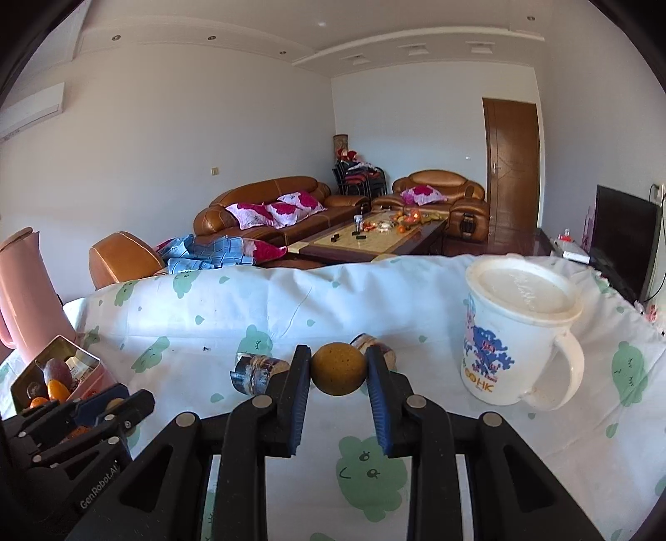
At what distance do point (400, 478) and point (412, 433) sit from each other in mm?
106

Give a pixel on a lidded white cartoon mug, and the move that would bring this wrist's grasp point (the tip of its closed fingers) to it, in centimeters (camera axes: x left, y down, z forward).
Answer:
(514, 333), offset (-11.1, -0.7, 0.1)

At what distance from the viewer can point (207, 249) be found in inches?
53.59

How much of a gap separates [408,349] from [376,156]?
171.16 inches

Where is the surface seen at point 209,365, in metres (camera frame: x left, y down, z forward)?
(0.135, 0.084, 0.242)

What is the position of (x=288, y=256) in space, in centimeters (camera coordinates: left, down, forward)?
(30.7, -19.5, 163.5)

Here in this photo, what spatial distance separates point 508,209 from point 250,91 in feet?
13.40

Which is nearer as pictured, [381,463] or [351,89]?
[381,463]

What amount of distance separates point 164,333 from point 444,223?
222.9 cm

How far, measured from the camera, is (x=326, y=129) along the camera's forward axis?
3838 millimetres

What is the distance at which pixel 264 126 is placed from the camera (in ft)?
9.28

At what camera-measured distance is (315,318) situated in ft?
0.85

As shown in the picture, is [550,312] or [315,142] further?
[315,142]

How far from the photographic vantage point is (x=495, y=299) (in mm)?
138

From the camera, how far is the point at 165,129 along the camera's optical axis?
1.79m

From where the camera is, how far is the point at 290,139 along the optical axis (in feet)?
10.70

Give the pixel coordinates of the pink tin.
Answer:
(90,371)

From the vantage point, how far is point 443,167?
3.43 meters

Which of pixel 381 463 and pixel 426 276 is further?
pixel 426 276
